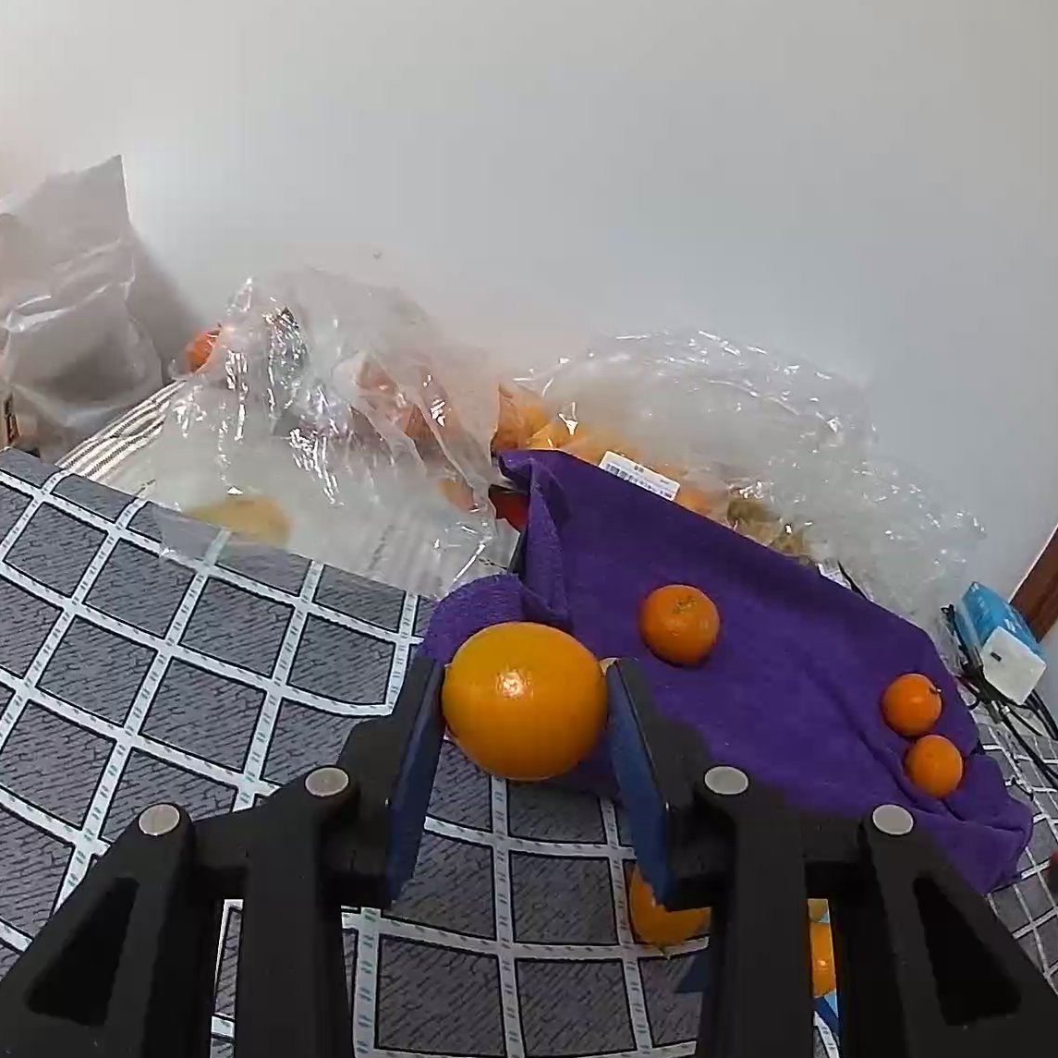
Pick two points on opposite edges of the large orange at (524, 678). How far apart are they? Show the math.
Physical span ~ 3.3 cm
Edges: (524, 622), (524, 780)
Span in pixels = 780 - 622 = 158 px
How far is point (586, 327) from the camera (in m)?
0.444
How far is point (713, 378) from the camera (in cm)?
40.7
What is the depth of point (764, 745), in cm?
24.4
